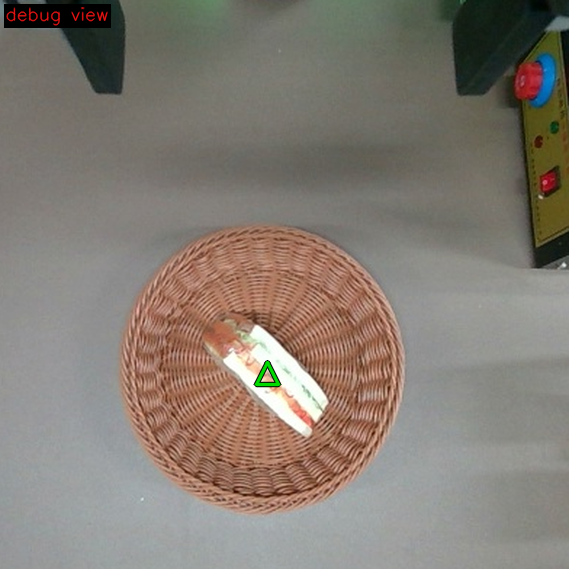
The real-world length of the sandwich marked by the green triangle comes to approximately 147 mm.
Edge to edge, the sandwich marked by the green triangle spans 52 mm.
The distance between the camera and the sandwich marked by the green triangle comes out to 530 mm.
